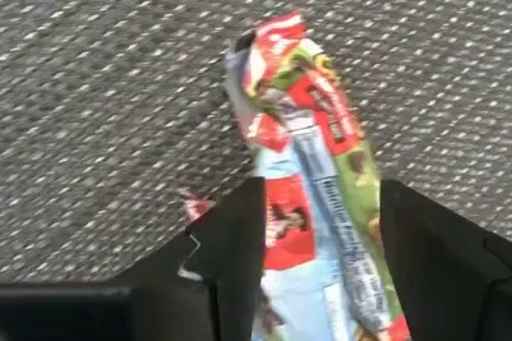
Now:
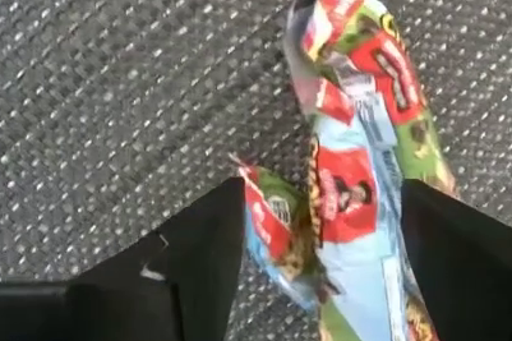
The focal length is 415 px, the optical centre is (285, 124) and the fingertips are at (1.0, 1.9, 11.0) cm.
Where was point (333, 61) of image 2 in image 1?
[270, 97]
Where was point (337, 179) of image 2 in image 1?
[274, 207]
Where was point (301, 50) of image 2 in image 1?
[242, 88]
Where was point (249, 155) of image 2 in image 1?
[200, 189]
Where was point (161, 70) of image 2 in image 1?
[112, 110]
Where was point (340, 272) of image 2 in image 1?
[282, 300]
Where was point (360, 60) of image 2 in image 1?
[297, 96]
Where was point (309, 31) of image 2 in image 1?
[247, 70]
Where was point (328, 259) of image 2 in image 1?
[271, 288]
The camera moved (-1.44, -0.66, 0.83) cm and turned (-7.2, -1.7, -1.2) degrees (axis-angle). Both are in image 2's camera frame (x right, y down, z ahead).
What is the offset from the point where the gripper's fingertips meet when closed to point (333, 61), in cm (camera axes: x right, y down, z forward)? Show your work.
Same point in image 1: (270, 97)
Lens distortion: small
With the camera's turn undone = (270, 97) rotated by (7.2, 1.7, 1.2) degrees = (283, 44)
Shift in x = 283 - 333 = -50 px
Pixels from centre = 283 - 285 = -2 px
Depth = (focal length * move right - pixels from centre * move ahead) / shift = (415 * (-1.44) - (-2) * 0.83) / (-50) = (-597.6 - (-1.66)) / (-50) = -595.94 / (-50) = 11.9 cm
Right of the camera = (x - centre x) * depth / focal length = (333 - 285) * 11.9 / 415 = 1.4 cm
Down from the camera = (y - centre y) * depth / focal length = (61 - 124) * 11.9 / 415 = -1.8 cm
Offset = (right, down, depth) - fingertips = (1.4, -1.8, 11.9) - (1.0, 1.9, 11.0) = (0.4, -3.7, 0.9) cm
Between the fingers? no
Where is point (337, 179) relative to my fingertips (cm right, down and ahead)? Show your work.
Same point in image 1: (274, 207)
Lens distortion: small
With the camera's turn undone = (274, 207) rotated by (7.2, 1.7, 1.2) degrees = (285, 154)
Shift in x = 285 - 337 = -52 px
Pixels from centre = 285 - 285 = 0 px
Depth = (focal length * move right - pixels from centre * move ahead) / shift = (415 * (-1.44) - 0 * 0.83) / (-52) = (-597.6 - 0) / (-52) = -597.6 / (-52) = 11.5 cm
Right of the camera = (x - centre x) * depth / focal length = (337 - 285) * 11.5 / 415 = 1.4 cm
Down from the camera = (y - centre y) * depth / focal length = (179 - 124) * 11.5 / 415 = 1.5 cm
Offset = (right, down, depth) - fingertips = (1.4, 1.5, 11.5) - (1.0, 1.9, 11.0) = (0.4, -0.4, 0.5) cm
Between the fingers? maybe
